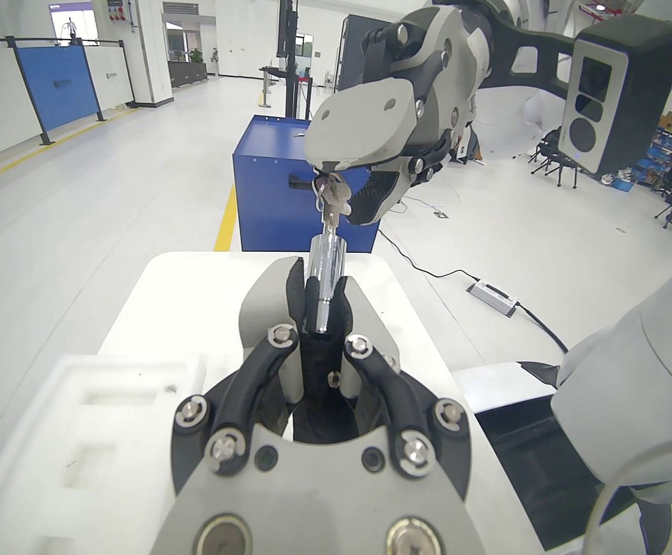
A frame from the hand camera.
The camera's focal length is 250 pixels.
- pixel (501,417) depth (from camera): 0.66 meters
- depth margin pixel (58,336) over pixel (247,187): 0.39 meters
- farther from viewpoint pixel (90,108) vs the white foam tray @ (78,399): pixel (90,108)
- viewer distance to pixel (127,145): 2.96 meters
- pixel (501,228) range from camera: 2.44 meters
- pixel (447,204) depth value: 2.73 meters
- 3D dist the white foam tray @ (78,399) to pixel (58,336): 1.09 meters
